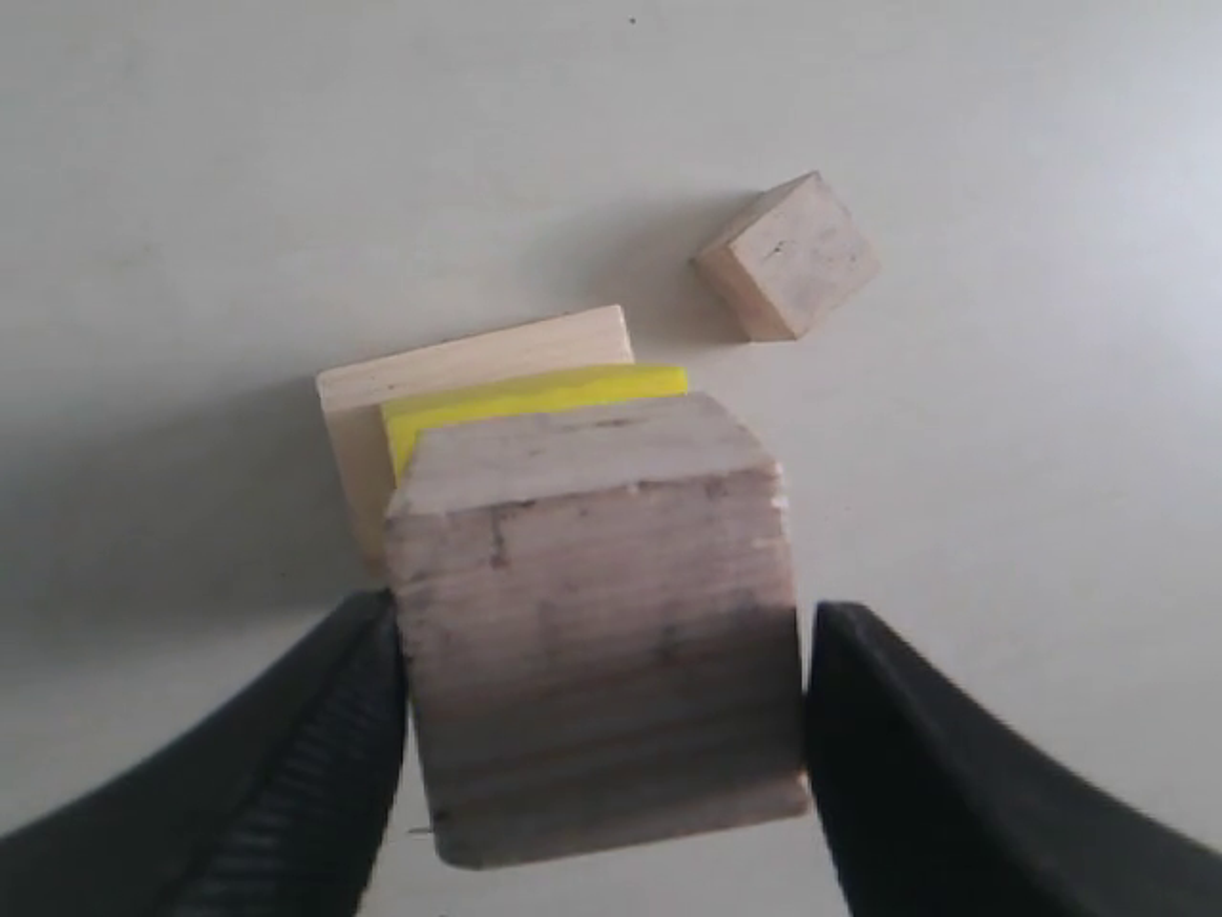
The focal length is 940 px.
If a photographer sorted just the small tan cube seen at (791, 256) and the large pale wood cube seen at (592, 577) into near and far layers, would the small tan cube seen at (791, 256) go in the foreground or the background? -> the background
If the small tan cube seen at (791, 256) were turned to face away from the large pale wood cube seen at (592, 577), which way would it face in the image, left or right? -> right
Which way should a wrist camera swing, left or right, to re-center its view from the large pale wood cube seen at (592, 577) to the small tan cube seen at (791, 256)? -> right
Suppose a depth sensor read the small tan cube seen at (791, 256) as exactly as far away as the large pale wood cube seen at (592, 577), and the reading for the large pale wood cube seen at (592, 577) was accurate. Was the reading for the small tan cube seen at (791, 256) too low or too high? -> too low
